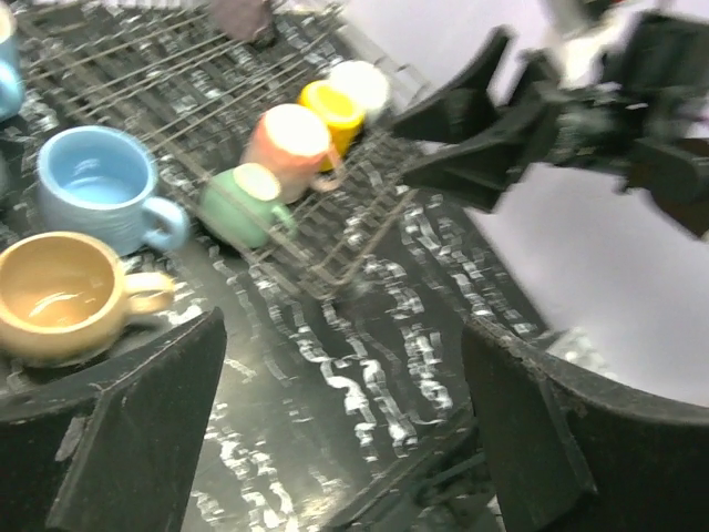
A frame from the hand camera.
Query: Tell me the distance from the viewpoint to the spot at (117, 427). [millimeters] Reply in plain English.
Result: Measured from the camera, the spot at (117, 427) is 82 millimeters away.
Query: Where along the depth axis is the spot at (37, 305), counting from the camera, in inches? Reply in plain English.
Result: Seen from the camera, the spot at (37, 305) lies at a depth of 14.6 inches.
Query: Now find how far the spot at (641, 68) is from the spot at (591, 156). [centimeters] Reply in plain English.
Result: Going straight from the spot at (591, 156) to the spot at (641, 68) covers 6.9 centimeters.
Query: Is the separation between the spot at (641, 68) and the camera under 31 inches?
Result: yes
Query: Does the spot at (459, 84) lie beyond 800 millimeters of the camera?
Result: no
